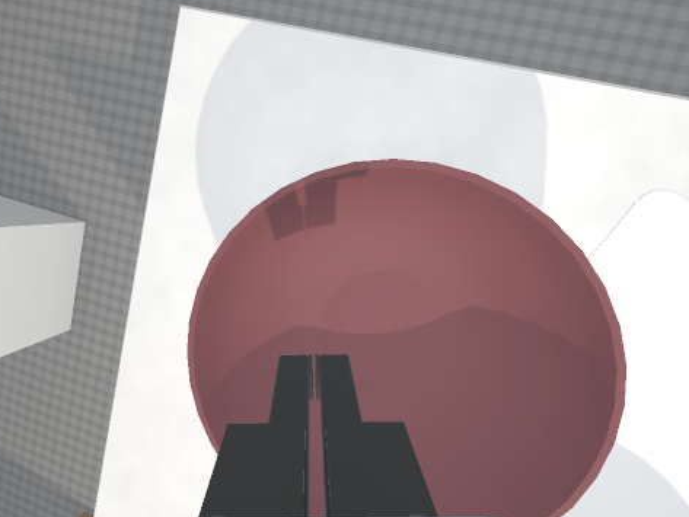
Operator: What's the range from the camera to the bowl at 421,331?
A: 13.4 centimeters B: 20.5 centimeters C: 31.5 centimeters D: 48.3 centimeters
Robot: B
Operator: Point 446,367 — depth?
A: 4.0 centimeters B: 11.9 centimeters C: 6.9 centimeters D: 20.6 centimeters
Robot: D
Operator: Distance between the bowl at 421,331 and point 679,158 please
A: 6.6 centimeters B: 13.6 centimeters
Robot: B
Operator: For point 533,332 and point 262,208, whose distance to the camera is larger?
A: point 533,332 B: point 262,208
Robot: A
